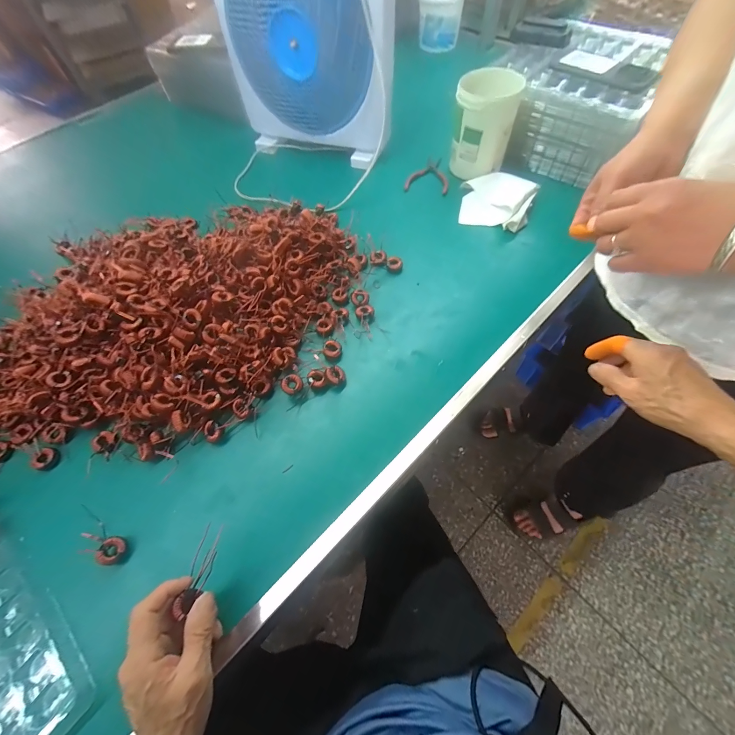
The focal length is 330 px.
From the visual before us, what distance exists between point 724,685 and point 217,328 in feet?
4.502

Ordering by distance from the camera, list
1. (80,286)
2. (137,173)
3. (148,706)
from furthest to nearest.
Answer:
(137,173) > (80,286) > (148,706)

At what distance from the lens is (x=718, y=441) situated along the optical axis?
27.6cm

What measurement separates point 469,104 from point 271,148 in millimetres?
432

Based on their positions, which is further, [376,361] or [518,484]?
[518,484]

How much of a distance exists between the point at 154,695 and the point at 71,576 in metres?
0.180

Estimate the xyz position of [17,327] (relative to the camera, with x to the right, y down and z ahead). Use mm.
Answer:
(-494, -57, 469)

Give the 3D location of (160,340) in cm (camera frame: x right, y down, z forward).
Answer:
(-26.1, -3.4, 42.0)

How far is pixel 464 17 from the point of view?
981 millimetres

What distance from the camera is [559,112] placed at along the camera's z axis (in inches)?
22.43

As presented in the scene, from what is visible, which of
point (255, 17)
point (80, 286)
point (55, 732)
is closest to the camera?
point (55, 732)

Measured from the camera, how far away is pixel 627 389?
0.334 m

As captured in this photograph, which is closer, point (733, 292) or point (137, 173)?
point (733, 292)

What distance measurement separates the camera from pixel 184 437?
1.384 ft

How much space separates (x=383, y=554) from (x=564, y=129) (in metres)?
0.781

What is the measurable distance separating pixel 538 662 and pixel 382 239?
1.082 metres

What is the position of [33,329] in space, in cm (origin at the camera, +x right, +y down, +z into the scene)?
(-45.6, -5.2, 45.4)

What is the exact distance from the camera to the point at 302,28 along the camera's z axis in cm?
57.1

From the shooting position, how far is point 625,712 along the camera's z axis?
78.6cm

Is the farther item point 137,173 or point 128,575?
point 137,173

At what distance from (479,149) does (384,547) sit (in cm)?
69.7

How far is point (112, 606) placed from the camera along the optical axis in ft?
1.113

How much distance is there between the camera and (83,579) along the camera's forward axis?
1.140 feet
